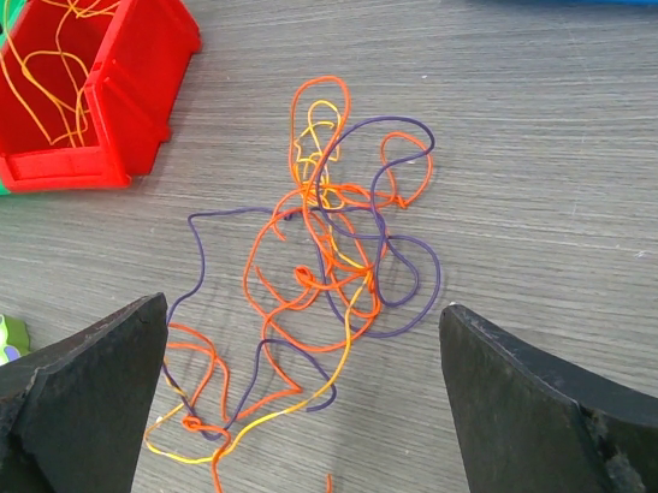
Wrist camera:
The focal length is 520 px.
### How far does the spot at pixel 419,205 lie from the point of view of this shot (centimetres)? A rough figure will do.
Around 29 centimetres.

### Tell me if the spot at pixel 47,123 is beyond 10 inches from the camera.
Yep.

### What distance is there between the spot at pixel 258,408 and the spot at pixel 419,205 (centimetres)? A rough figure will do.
~14 centimetres

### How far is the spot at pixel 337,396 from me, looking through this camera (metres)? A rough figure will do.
I'd say 0.26 metres.

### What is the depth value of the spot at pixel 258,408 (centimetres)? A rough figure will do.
Approximately 27 centimetres.

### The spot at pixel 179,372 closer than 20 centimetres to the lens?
Nope.

